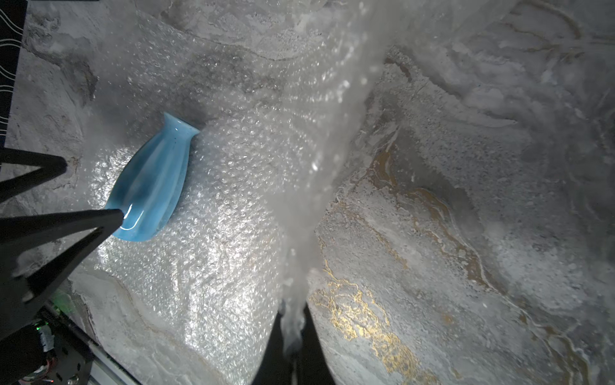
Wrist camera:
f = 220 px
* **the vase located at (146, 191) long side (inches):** 5
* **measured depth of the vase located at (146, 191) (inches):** 9
